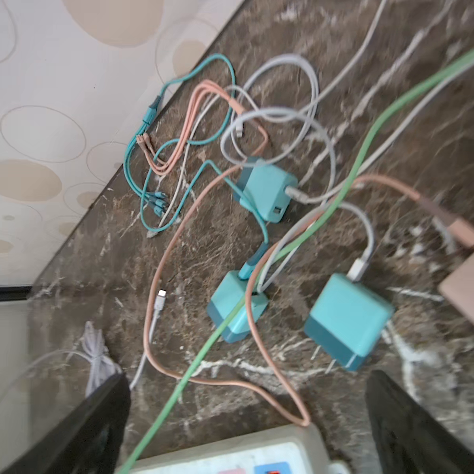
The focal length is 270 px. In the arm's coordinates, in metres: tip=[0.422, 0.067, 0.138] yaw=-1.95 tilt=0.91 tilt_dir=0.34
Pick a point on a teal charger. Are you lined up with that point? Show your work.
Teal charger: pixel (349, 315)
Going straight down, the gripper lands at: (343, 340)
Gap right in the image ≈ 0.005 m
Gap up in the image ≈ 0.015 m
Image right, in the arm's axes = (cos(yaw), sin(yaw)) = (cos(-1.95), sin(-1.95)) = (-0.370, -0.929)
Image up, in the arm's axes = (-sin(yaw), cos(yaw)) = (0.929, -0.370)
Move = gap right × image right + gap up × image up = 0.005 × (-0.370, -0.929) + 0.015 × (0.929, -0.370) = (0.012, -0.010) m
Goal = tip + move = (0.422, 0.067) + (0.012, -0.010) = (0.434, 0.057) m
Distance to move = √(0.012² + (-0.010)²) = 0.016 m
Lined up (within 0.02 m)? 0.016 < 0.02, so yes
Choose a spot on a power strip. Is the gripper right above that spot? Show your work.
Power strip: pixel (286, 450)
Going straight down, the gripper lands at: (343, 340)
Gap right in the image ≈ -0.042 m
Gap up in the image ≈ -0.072 m
Image right, in the arm's axes = (cos(yaw), sin(yaw)) = (cos(-1.95), sin(-1.95)) = (-0.370, -0.929)
Image up, in the arm's axes = (-sin(yaw), cos(yaw)) = (0.929, -0.370)
Move = gap right × image right + gap up × image up = -0.042 × (-0.370, -0.929) + (-0.072) × (0.929, -0.370) = (-0.051, 0.066) m
Goal = tip + move = (0.422, 0.067) + (-0.051, 0.066) = (0.371, 0.133) m
Distance to move = √((-0.051)² + 0.066²) = 0.083 m
Lined up (within 0.02 m)? 0.083 ≥ 0.02, so no
